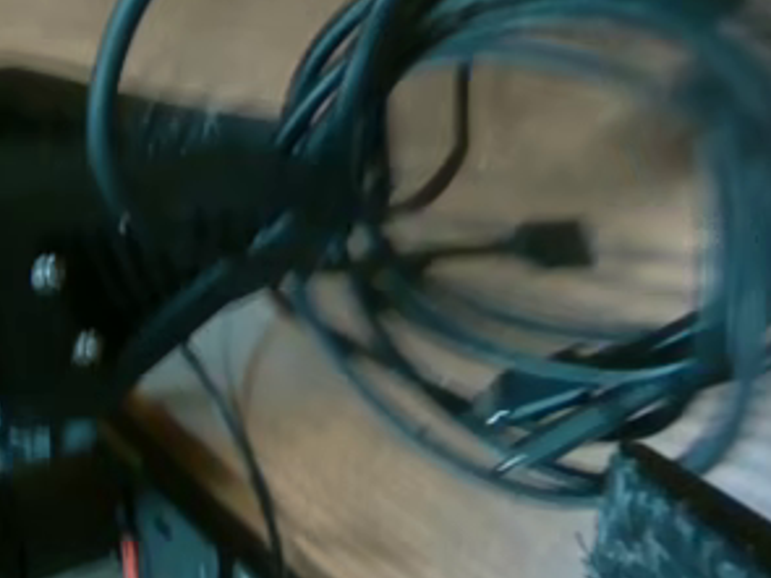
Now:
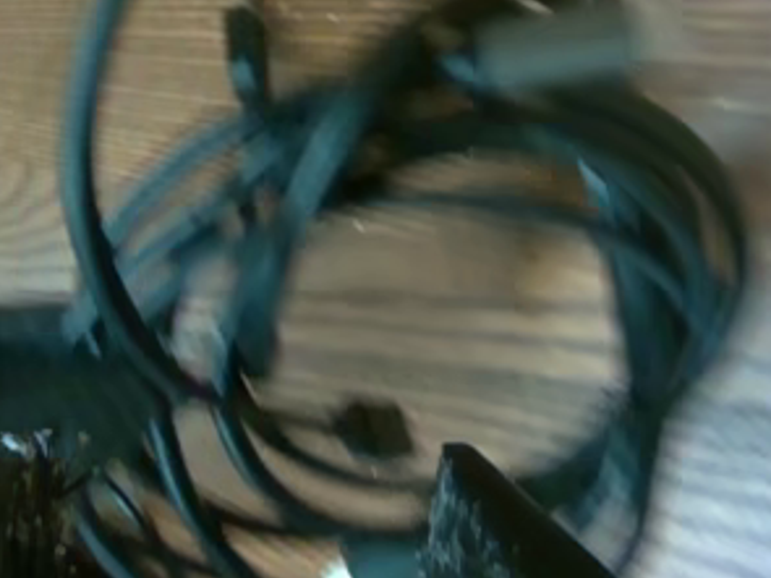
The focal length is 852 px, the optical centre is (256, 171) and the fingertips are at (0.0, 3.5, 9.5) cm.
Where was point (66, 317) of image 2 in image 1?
[280, 118]
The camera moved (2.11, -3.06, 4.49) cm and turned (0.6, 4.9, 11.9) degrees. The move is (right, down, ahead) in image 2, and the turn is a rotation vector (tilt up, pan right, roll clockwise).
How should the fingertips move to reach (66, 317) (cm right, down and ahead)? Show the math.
Match in image 1: (280, 118)
Lens distortion: small
Without the rotation = (280, 118) rotated by (-0.6, -4.9, -11.9) degrees = (197, 131)
Shift in y = 131 - 317 = -186 px
Pixels from centre = 131 - 171 = -40 px
Depth = (focal length * move down - pixels from centre * move ahead) / shift = (852 * (-3.06) - (-40) * 4.49) / (-186) = (-2607.12 - (-179.6)) / (-186) = -2427.52 / (-186) = 13.1 cm
Right of the camera = (x - centre x) * depth / focal length = (66 - 256) * 13.1 / 852 = -2.9 cm
Down from the camera = (y - centre y) * depth / focal length = (317 - 171) * 13.1 / 852 = 2.2 cm
From the fingertips = (right, down, depth) - fingertips = (-2.9, 2.2, 13.1) - (0.0, 3.5, 9.5) = (-2.9, -1.3, 3.6) cm
Between the fingers? no
